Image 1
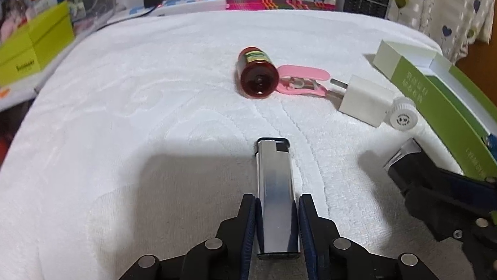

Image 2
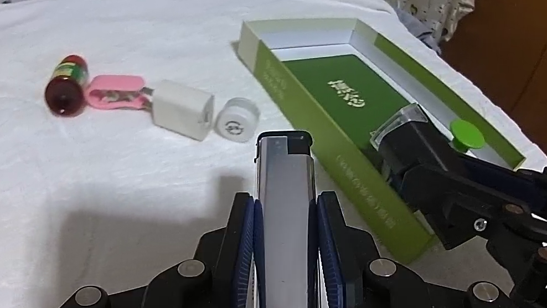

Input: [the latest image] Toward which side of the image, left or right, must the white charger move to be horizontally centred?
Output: Right.
